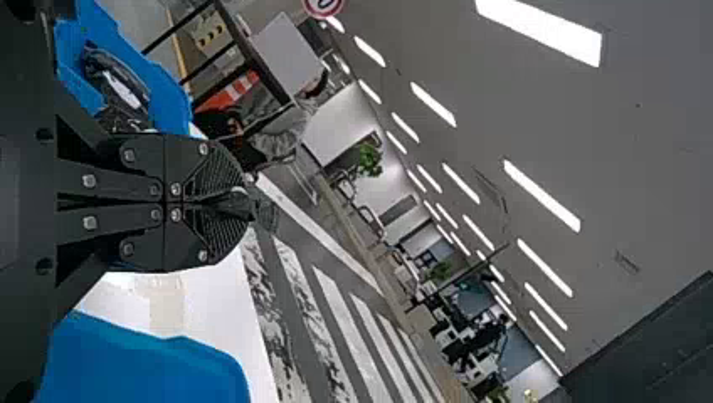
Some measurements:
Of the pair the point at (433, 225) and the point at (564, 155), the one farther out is the point at (433, 225).
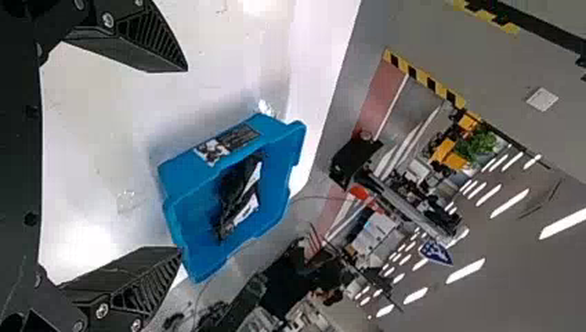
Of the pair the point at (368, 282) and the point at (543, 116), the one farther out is the point at (368, 282).
